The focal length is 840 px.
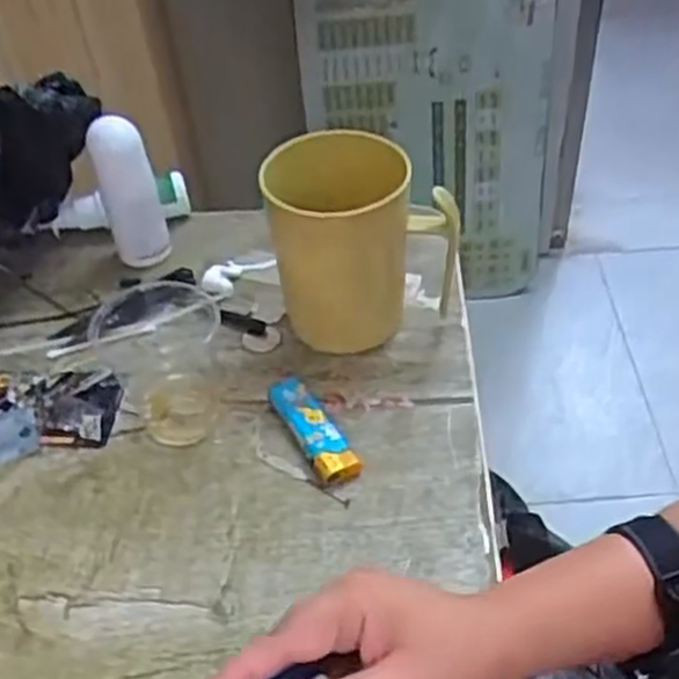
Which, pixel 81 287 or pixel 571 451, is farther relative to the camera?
pixel 571 451

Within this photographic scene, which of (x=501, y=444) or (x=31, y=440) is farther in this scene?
(x=501, y=444)

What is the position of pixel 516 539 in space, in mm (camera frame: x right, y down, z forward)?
(220, 249, 1015)

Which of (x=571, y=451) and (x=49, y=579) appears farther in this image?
(x=571, y=451)

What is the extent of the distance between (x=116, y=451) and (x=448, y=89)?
113.3 centimetres

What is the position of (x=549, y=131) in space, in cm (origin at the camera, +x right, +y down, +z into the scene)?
(38.7, -36.9, 161.3)

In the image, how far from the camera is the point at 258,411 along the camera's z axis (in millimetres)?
506

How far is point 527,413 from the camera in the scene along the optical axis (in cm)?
142.4

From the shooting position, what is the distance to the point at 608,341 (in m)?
1.55

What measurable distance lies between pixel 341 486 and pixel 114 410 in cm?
15.0

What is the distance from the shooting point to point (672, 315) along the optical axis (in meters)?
1.62

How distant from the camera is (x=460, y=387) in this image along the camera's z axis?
512mm

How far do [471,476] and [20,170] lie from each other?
0.36 metres

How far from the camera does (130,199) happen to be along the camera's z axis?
0.58m

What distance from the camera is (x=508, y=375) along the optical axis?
1476 mm

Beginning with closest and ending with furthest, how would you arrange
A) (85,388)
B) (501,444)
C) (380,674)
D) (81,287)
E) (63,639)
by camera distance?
(380,674)
(63,639)
(85,388)
(81,287)
(501,444)

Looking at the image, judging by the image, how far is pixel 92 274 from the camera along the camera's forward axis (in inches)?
23.86

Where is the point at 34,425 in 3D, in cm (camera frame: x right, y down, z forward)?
(-18.1, 5.3, 50.7)

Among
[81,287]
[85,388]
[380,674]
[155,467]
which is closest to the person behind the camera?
[380,674]

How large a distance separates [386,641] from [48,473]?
0.804 feet

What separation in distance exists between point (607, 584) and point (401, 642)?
0.10 metres

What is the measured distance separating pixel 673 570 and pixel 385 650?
131 millimetres

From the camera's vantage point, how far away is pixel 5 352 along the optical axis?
0.56m
